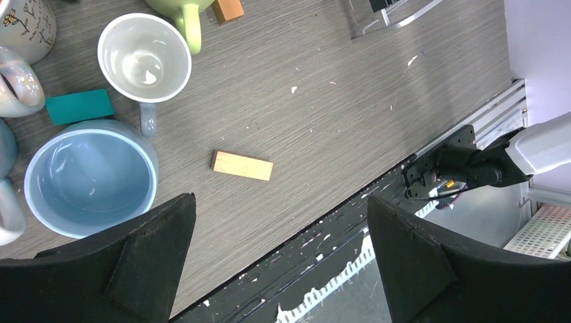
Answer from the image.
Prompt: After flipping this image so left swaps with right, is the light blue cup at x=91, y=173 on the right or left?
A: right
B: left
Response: A

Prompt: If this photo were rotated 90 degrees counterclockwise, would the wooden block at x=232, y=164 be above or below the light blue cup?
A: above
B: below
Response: A

